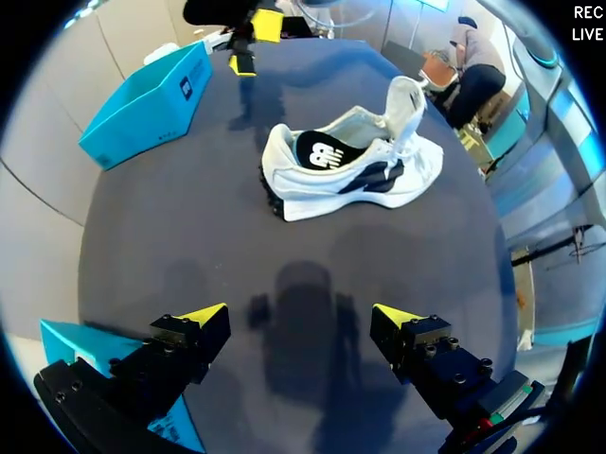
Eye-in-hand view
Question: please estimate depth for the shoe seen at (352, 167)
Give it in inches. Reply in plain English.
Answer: The depth of the shoe seen at (352, 167) is 7.7 in.

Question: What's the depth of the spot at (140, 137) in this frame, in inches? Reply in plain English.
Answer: From where the picture was taken, the spot at (140, 137) is about 11.9 in away.

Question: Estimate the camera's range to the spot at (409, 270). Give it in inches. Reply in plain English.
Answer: The spot at (409, 270) lies at roughly 9.7 in from the camera.

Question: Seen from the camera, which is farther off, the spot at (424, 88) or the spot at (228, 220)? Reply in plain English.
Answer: Depth comparison of the spot at (424, 88) and the spot at (228, 220): the farther is the spot at (424, 88).

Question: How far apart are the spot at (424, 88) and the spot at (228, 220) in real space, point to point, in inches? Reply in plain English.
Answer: The vector from the spot at (424, 88) to the spot at (228, 220) has a length of 68.8 in.

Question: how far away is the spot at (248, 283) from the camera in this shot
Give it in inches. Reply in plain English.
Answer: From the lens, the spot at (248, 283) is about 9.7 in away.

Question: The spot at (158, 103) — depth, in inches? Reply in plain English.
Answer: Along the camera's viewing axis, the spot at (158, 103) is 9.7 in out.

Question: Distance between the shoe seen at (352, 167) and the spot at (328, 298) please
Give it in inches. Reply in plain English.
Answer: The spot at (328, 298) lies at a distance from the shoe seen at (352, 167) of about 6.2 in.

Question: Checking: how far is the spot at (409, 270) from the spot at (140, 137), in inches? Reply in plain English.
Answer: The estimated distance from the spot at (140, 137) to the spot at (409, 270) is 22.7 in.

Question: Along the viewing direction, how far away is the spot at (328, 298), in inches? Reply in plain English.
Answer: From the lens, the spot at (328, 298) is about 9.4 in away.

